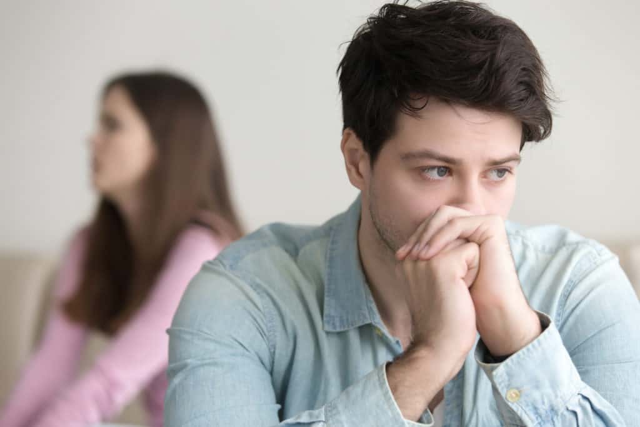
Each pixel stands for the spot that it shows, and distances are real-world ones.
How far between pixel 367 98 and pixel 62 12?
359cm

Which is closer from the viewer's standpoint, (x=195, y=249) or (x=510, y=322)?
(x=510, y=322)

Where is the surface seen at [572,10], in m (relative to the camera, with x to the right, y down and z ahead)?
(0.71, -0.57, 4.43)

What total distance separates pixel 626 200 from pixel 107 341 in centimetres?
183

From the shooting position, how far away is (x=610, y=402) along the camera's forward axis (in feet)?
7.23

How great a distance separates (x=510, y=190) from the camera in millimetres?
2320

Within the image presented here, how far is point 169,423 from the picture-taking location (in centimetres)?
220

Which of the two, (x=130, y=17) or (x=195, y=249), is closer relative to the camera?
(x=195, y=249)

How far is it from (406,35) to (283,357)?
0.52 meters

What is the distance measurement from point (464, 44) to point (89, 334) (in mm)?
2574

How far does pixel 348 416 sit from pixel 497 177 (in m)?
0.47

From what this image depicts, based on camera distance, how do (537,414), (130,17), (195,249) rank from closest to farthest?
(537,414) < (195,249) < (130,17)

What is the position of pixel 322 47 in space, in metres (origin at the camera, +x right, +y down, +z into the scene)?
(0.01, -0.53, 5.06)

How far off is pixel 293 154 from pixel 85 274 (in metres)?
0.98

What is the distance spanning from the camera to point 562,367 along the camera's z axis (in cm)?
206

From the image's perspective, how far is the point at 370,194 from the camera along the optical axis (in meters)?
2.50

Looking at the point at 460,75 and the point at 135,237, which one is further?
the point at 135,237

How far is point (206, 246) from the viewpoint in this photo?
13.6ft

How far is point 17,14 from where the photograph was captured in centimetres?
602

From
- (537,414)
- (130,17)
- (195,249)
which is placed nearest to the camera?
(537,414)

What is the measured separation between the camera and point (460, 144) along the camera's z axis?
220cm

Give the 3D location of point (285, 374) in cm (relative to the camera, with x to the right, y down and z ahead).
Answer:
(-5, 25, 242)

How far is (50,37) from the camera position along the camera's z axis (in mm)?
5914
